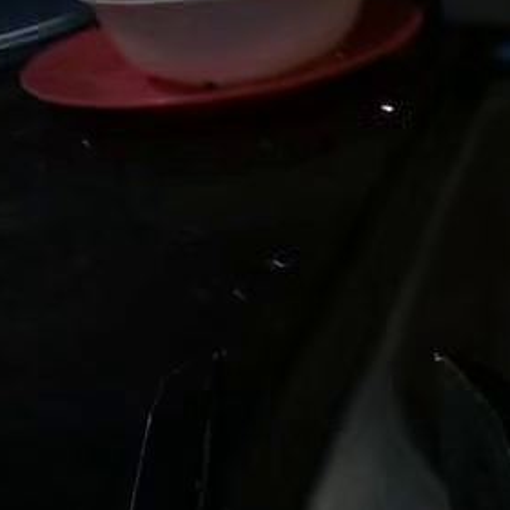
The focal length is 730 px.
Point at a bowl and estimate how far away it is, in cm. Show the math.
Location: (195, 20)
Edge pixels: (105, 30), (358, 11)
Size in the image = sqrt((358 - 105)**2 + (30 - 11)**2) = 254 px
Physical size ~ 12.5 cm
Distance from the camera = focal length * physical size / size in the image = 730 * 12.5 / 254 = 35.9 cm
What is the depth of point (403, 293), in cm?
26.3
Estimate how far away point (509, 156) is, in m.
0.41
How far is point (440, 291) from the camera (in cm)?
28.2
